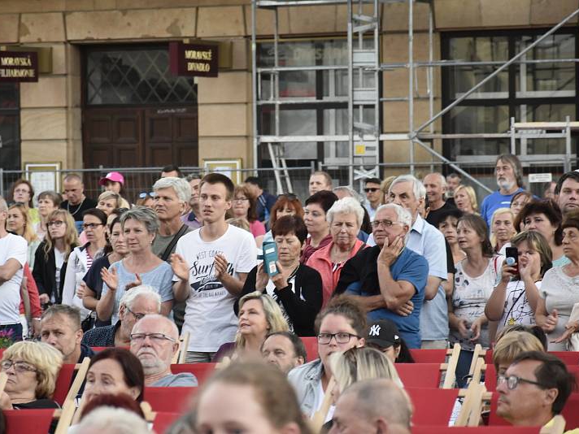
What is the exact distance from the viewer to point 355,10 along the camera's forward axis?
3738 cm

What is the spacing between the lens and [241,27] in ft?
125

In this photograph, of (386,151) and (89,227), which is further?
(386,151)

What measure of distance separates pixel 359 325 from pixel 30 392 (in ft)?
7.04

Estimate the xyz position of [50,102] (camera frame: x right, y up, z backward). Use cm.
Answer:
(-390, 187, -3963)

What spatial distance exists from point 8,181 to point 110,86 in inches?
156

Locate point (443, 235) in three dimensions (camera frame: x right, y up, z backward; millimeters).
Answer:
(1242, -147, -19554)

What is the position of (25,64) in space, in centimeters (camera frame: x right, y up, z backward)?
(-420, 243, -3863)

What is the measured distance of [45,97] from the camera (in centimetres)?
3967

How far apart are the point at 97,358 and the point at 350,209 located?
5168 mm

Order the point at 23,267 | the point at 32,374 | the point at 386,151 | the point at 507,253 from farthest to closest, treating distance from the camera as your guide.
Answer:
the point at 386,151 > the point at 23,267 > the point at 507,253 > the point at 32,374

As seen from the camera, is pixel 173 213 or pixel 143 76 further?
pixel 143 76

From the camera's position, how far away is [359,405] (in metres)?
8.88

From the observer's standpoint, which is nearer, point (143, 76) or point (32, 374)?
point (32, 374)

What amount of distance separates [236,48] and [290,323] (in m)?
21.6

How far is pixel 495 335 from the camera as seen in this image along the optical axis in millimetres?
18228

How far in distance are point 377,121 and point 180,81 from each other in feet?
21.6

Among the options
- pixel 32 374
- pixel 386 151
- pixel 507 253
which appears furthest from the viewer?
pixel 386 151

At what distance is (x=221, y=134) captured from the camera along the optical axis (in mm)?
38588

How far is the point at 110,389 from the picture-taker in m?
12.5

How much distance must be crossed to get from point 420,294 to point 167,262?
280 centimetres

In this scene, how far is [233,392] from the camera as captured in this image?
19.3ft

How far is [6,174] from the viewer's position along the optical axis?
3726cm
